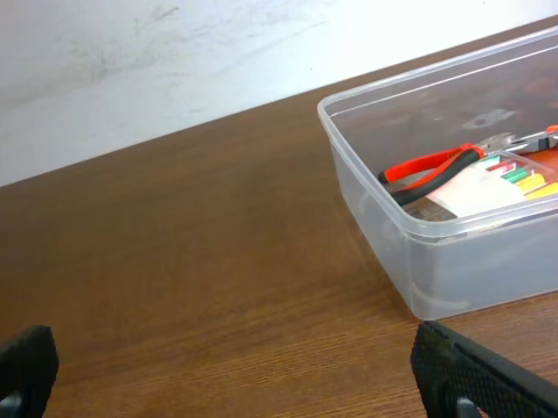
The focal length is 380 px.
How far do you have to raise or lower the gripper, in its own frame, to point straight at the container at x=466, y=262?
You'd move 1.9 in down.
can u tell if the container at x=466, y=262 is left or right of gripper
I'm going with right.
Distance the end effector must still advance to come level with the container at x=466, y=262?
The container at x=466, y=262 is 4.2 in ahead.
